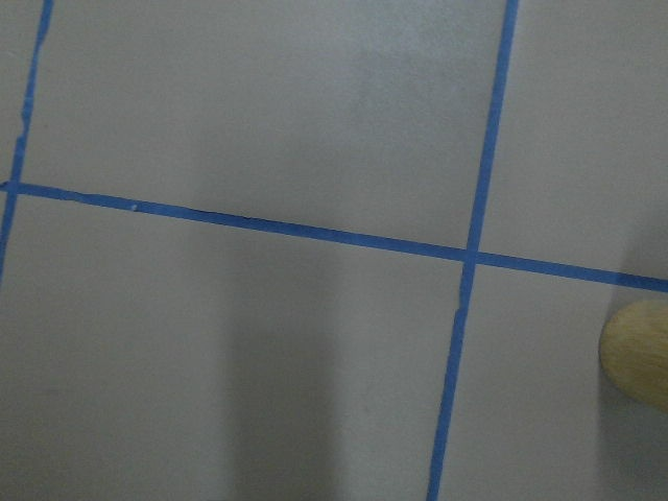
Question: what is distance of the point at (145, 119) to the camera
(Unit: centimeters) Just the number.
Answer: 41.4

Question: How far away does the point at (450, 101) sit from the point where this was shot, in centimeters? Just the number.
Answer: 39.7

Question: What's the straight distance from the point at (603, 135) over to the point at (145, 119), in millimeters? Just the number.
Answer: 381

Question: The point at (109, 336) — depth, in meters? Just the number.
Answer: 0.412

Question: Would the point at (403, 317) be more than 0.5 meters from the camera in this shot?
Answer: No

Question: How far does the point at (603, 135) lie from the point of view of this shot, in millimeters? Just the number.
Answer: 389

